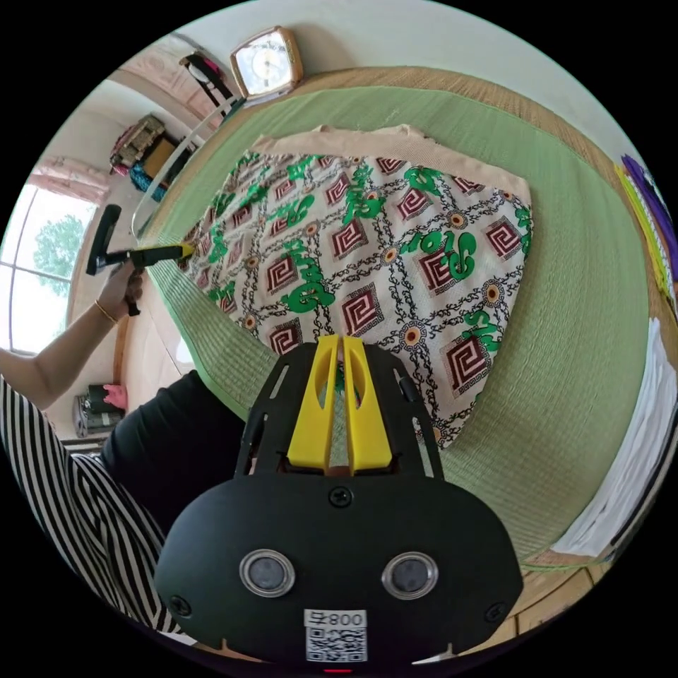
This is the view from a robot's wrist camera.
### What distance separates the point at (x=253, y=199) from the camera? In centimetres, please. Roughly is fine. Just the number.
31

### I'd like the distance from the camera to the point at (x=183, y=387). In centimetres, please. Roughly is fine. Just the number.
25

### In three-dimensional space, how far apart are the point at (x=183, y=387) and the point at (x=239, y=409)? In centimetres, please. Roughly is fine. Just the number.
11

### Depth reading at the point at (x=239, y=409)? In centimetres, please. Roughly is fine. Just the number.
23

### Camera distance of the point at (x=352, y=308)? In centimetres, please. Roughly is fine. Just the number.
21

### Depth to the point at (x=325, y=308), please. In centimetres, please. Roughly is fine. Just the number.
22

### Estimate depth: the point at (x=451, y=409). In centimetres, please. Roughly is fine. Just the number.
16

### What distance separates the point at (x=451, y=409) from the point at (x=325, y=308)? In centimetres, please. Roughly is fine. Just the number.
17

